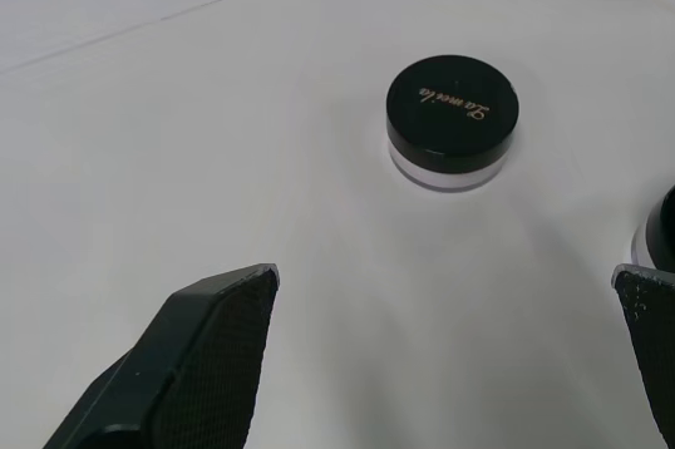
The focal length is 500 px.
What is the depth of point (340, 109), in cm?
22.8
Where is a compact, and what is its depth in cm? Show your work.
Pixel: (453, 105)
Endpoints: (452, 55), (452, 190)
Apparent size = 190 - 55 = 135 px
Real size ~ 5.6 cm
Distance from the camera = focal length * real size / apparent size = 500 * 5.6 / 135 = 20.7 cm
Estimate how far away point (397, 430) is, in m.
0.161
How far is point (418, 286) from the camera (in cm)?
18.7
